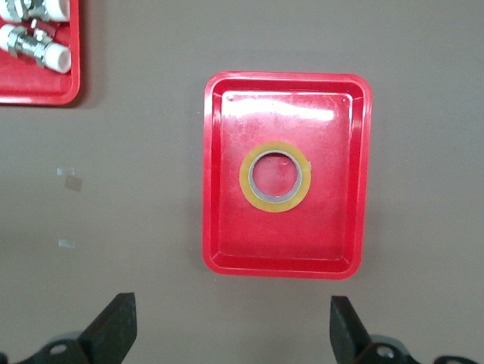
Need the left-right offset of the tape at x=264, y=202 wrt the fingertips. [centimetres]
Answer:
2.6 centimetres to the right
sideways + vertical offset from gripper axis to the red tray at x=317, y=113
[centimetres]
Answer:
11.4 centimetres to the right; 12.9 centimetres up
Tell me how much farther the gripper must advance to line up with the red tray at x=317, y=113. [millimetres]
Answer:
around 401 millimetres
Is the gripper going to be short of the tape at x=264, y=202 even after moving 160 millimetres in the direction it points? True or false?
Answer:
true
